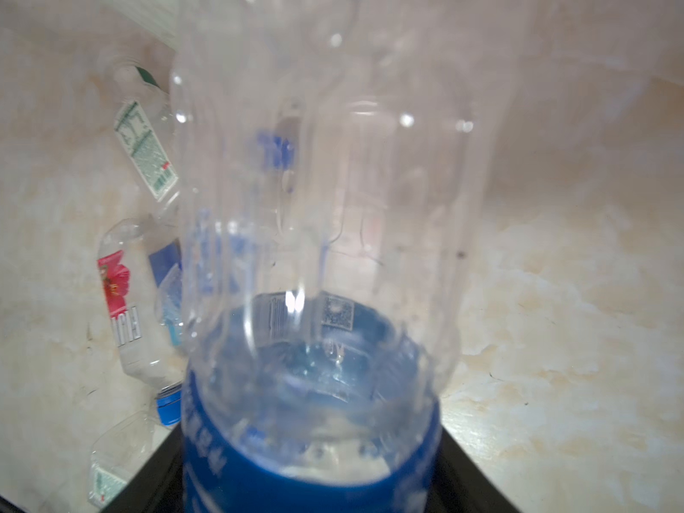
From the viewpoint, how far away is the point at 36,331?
13.03 inches

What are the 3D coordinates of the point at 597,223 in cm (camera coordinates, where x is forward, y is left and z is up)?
(18.5, -14.5, 1.8)

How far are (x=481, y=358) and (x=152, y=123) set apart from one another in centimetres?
27.8

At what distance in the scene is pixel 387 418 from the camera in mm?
88

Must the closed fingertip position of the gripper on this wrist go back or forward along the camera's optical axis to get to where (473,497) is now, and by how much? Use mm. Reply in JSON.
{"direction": "back", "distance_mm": 35}

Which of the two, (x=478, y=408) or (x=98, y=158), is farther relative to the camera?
(x=98, y=158)

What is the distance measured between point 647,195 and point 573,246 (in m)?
0.041

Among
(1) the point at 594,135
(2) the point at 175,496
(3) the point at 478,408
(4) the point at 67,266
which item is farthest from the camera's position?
(4) the point at 67,266

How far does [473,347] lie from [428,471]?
153 mm

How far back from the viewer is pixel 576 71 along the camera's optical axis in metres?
0.182

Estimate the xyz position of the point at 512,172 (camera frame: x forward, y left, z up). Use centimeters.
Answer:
(19.3, -10.5, 5.0)

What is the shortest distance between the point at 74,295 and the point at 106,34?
28.2cm

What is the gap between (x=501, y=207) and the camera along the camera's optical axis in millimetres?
196

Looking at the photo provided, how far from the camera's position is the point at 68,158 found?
0.301m

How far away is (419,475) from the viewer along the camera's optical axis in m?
0.067

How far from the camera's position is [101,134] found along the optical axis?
0.936 feet

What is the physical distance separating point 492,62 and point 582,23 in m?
0.046

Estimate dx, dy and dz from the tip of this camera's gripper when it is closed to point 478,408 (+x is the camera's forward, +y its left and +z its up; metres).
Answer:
(0.110, -0.100, -0.046)

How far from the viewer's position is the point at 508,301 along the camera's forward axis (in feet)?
0.649

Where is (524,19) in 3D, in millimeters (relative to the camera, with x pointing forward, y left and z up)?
(187, -111, 137)

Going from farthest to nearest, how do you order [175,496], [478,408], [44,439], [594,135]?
1. [44,439]
2. [478,408]
3. [594,135]
4. [175,496]

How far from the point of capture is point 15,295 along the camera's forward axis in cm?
34.0

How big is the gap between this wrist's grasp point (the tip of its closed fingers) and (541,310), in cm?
16.6

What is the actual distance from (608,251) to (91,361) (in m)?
0.473

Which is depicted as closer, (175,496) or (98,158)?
(175,496)

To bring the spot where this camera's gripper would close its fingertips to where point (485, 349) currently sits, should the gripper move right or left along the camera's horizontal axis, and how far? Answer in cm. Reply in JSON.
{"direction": "right", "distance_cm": 10.4}

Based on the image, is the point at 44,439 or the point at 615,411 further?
the point at 44,439
